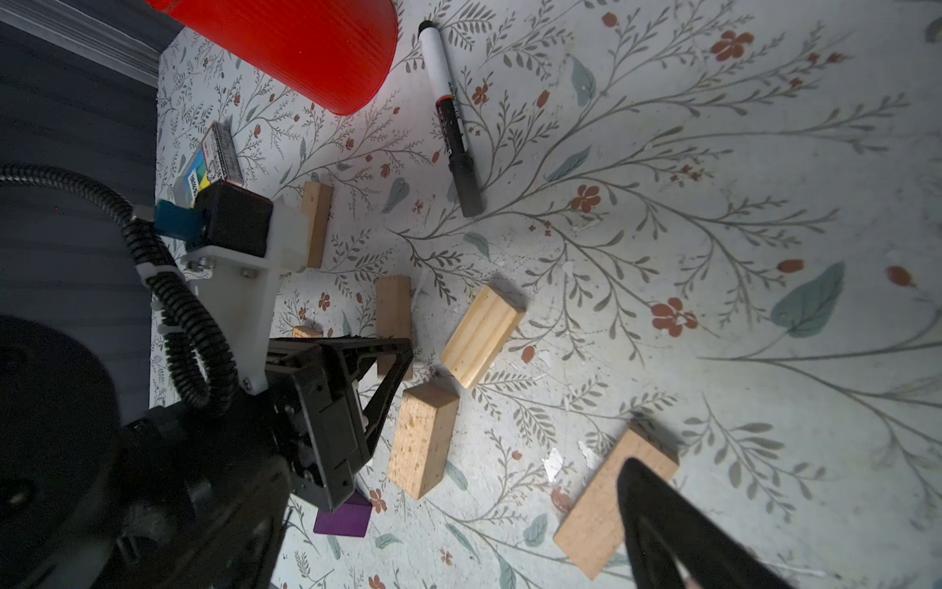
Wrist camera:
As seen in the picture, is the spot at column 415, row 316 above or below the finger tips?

above

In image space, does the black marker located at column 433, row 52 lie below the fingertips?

no

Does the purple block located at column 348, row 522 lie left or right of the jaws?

left

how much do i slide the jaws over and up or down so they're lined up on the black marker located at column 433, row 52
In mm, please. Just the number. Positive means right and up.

(-12, 123)

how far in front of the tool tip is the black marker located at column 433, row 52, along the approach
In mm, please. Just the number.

224

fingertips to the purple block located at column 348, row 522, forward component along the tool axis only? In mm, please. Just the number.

99

